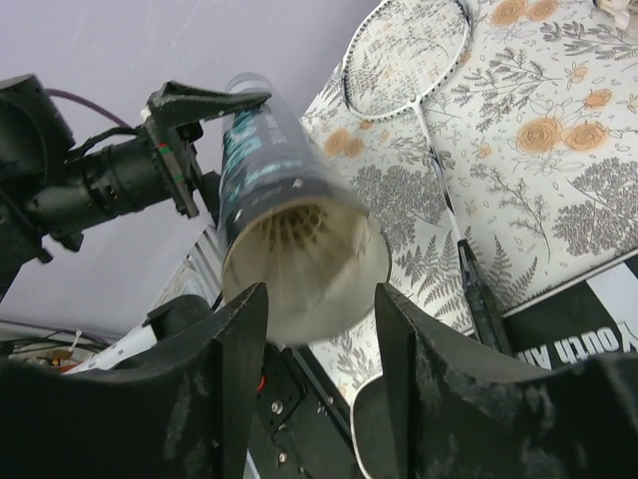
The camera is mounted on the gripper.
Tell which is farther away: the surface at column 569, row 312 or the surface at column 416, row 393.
surface at column 569, row 312
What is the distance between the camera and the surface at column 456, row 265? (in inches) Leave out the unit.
15.3
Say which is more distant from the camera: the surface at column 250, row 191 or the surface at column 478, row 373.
surface at column 250, row 191
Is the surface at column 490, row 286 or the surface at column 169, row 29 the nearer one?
surface at column 490, row 286
